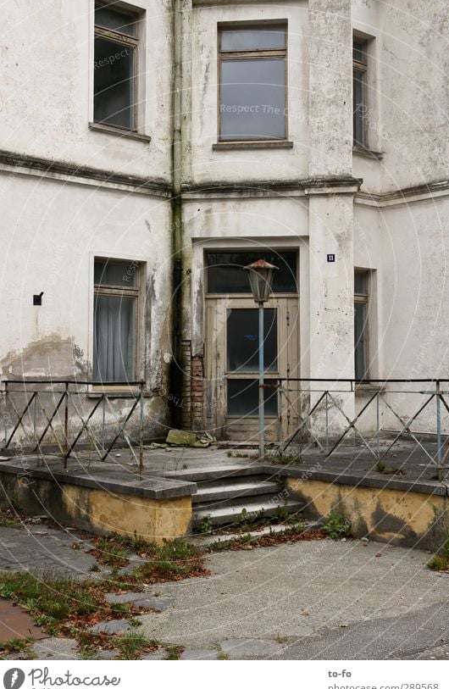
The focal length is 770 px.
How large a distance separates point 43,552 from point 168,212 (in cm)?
649

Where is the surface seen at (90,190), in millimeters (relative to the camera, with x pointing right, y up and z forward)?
(-1948, 2237, 11211)

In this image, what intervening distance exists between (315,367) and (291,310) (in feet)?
3.58

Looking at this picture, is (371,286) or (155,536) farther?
(371,286)

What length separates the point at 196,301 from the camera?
480 inches

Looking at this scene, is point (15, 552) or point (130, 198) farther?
point (130, 198)

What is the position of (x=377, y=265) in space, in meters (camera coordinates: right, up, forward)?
(2.56, 1.32, 12.97)

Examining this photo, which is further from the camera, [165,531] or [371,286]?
[371,286]

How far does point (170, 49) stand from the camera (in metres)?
12.4

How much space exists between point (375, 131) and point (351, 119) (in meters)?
1.21

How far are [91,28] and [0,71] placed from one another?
1.84 m

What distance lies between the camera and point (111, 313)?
462 inches

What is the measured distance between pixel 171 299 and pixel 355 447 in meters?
3.74

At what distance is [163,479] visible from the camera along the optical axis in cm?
785

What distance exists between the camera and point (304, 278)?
12033 millimetres

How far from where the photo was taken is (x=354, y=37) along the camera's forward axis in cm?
1288

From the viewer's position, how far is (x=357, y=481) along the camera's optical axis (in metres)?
8.16

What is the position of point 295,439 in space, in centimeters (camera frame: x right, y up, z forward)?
(109, -146, 1189)

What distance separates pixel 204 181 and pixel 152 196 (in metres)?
0.86

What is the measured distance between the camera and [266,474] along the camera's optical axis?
9.23 meters

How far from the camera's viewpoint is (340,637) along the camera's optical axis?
5.21 meters
